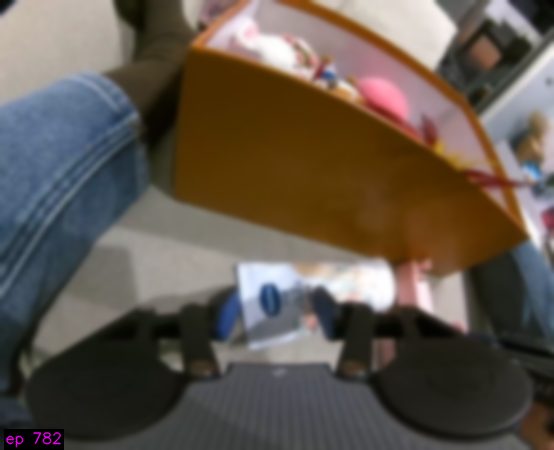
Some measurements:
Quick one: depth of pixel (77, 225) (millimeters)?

102 mm

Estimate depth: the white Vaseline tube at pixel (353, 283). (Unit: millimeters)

173 mm

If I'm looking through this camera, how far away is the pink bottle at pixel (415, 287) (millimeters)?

195 mm

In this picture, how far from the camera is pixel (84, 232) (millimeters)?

112 mm

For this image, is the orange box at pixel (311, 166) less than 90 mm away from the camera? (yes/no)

no

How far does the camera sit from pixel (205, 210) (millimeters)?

184 mm

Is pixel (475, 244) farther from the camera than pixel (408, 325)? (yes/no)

yes

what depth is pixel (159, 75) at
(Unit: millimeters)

175 mm

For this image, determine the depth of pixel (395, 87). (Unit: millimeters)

245 mm

